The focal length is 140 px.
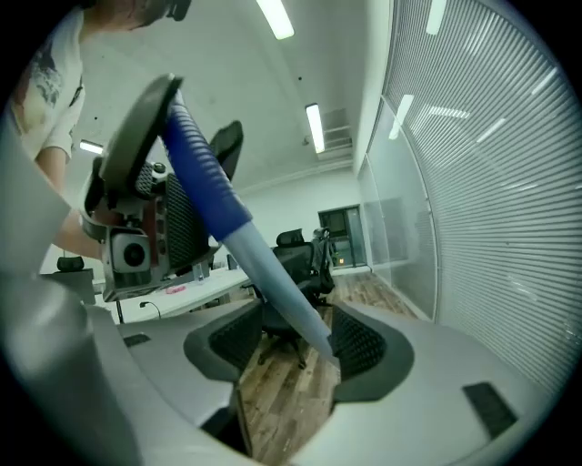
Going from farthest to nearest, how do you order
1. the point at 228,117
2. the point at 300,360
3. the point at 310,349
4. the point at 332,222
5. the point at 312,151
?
the point at 332,222
the point at 312,151
the point at 228,117
the point at 310,349
the point at 300,360

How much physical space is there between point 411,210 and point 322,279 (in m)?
1.290

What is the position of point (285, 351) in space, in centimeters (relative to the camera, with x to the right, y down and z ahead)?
(-7.9, 117.5, 111.4)

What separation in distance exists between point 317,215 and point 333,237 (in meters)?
0.806

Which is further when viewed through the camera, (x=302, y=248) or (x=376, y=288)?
(x=376, y=288)

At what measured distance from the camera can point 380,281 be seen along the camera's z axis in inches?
96.14

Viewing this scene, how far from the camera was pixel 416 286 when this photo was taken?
1185 mm

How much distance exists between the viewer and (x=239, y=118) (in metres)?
2.136

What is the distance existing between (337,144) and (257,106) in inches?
78.22

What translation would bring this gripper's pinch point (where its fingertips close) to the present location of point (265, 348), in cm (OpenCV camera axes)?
(-29.1, 117.2, 109.4)

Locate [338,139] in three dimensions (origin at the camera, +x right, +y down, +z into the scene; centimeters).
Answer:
(104.3, -218.3, 275.8)

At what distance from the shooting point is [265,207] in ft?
13.611

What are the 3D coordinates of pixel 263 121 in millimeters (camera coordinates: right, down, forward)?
(-633, -2307, 2339)

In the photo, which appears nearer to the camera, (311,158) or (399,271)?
(399,271)

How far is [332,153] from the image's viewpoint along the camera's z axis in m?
3.162

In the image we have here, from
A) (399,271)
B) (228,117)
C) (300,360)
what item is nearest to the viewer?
(300,360)

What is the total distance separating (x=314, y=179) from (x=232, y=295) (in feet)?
12.441

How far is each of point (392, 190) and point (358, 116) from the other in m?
1.465

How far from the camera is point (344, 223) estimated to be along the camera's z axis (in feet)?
12.666

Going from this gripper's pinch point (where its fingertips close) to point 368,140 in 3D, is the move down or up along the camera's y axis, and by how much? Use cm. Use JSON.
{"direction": "up", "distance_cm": 153.0}

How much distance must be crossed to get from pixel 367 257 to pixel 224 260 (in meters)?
4.644

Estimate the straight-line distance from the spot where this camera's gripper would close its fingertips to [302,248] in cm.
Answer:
129.0

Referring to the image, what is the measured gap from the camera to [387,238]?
6.561ft

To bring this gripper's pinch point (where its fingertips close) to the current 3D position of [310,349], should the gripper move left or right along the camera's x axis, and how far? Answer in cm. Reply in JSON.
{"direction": "right", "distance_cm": 16.8}

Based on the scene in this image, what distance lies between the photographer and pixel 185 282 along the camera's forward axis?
1.093m

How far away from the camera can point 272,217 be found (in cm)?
410.2

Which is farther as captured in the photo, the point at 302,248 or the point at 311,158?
the point at 311,158
